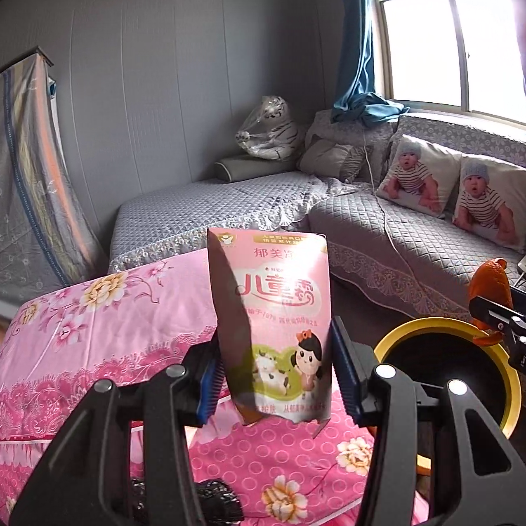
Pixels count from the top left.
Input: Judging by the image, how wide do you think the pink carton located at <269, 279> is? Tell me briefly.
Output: 0.046 meters, roughly.
